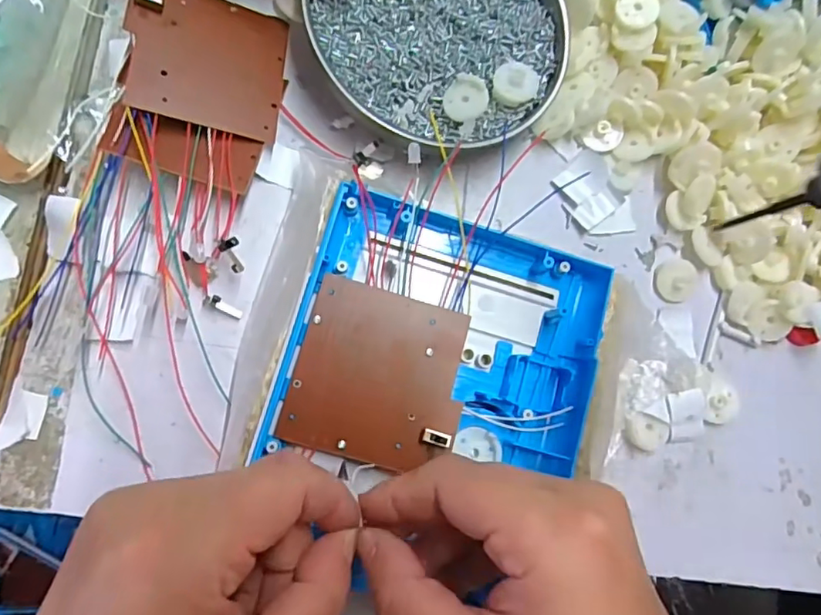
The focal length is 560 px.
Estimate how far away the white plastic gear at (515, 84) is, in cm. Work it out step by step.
Endpoints: (492, 83), (539, 83)
Actual size ≈ 2.4 cm
Size in the image = 539 - 492 = 47 px
Distance from the camera = focal length · actual size / size in the image = 560 · 2.4 / 47 = 28.6 cm
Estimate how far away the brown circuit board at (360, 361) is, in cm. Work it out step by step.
Endpoints: (402, 295), (351, 460)
Actual size ≈ 7.4 cm
Size in the image = √((402 - 351)² + (460 - 295)²) = 173 px
Distance from the camera = focal length · actual size / size in the image = 560 · 7.4 / 173 = 24.0 cm
